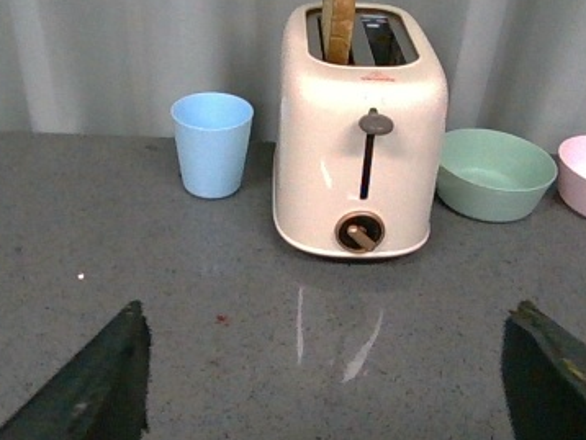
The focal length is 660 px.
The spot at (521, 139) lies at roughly seventy centimetres from the camera.
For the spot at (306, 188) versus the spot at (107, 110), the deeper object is the spot at (107, 110).
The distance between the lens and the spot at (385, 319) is fifty-two centimetres.
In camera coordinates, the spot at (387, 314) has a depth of fifty-two centimetres.
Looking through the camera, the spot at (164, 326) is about fifty centimetres away.
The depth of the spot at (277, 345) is forty-nine centimetres.
